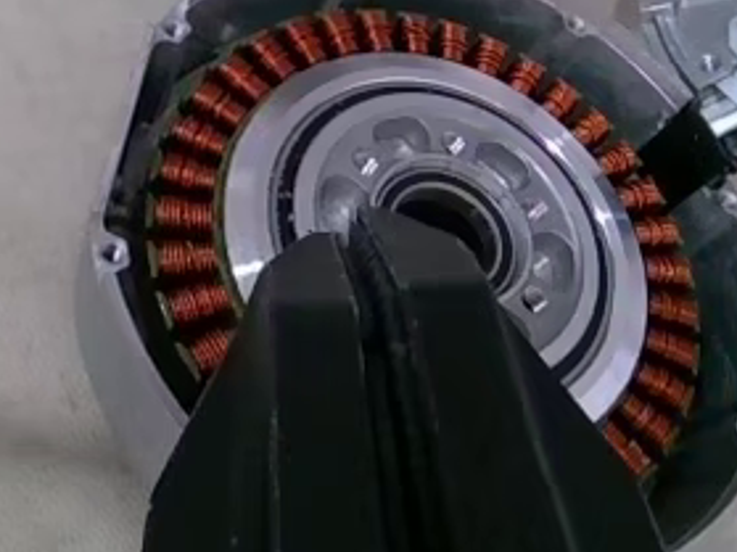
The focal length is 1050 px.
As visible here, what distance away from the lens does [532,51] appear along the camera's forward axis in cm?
16.4

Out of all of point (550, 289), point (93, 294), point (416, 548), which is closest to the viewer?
point (416, 548)

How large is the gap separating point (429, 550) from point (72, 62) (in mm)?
114

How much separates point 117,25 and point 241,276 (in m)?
0.055

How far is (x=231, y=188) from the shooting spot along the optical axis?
13.3 cm

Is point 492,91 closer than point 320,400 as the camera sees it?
No

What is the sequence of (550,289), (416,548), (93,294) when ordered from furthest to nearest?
1. (550,289)
2. (93,294)
3. (416,548)

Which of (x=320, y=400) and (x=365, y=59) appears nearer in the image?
(x=320, y=400)

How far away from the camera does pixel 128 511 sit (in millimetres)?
130

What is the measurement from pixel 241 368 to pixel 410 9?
0.330ft

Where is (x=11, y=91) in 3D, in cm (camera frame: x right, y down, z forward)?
(-5.3, -2.7, 14.9)

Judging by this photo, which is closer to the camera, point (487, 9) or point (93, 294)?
point (93, 294)

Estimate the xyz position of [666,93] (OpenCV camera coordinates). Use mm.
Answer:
(44, -28, 159)

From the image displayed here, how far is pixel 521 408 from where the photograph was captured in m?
0.069

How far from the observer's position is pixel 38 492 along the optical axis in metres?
0.128

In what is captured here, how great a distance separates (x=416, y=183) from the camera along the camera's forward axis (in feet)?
0.472

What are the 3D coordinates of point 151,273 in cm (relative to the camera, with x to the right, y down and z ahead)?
(-2.6, 0.0, 12.5)

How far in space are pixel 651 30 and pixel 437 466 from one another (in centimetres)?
12.0

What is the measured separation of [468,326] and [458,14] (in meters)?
0.100

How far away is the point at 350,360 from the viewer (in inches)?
2.90

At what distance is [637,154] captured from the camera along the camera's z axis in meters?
0.161

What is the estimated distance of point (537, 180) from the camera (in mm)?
149

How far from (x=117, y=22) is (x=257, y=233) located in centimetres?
5.1
